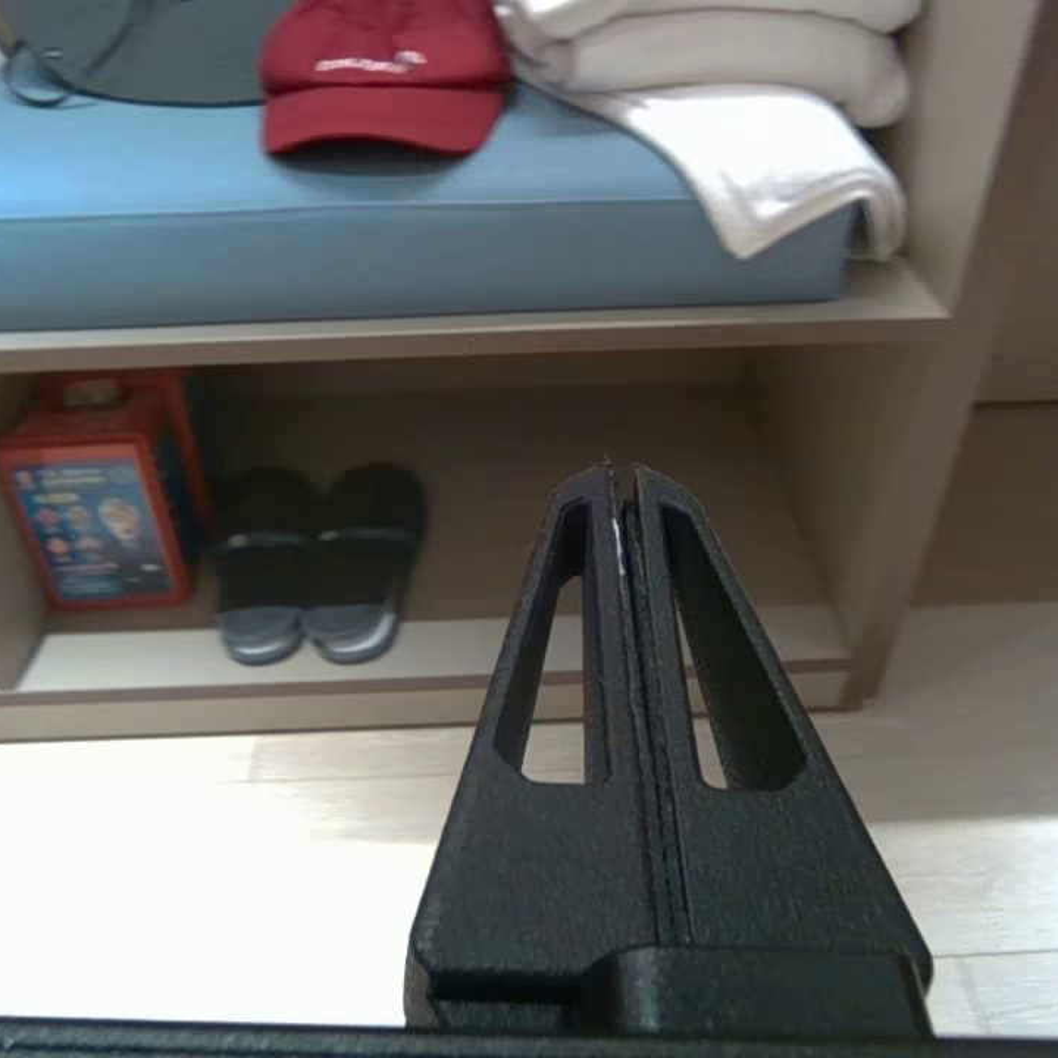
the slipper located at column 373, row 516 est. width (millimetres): 95
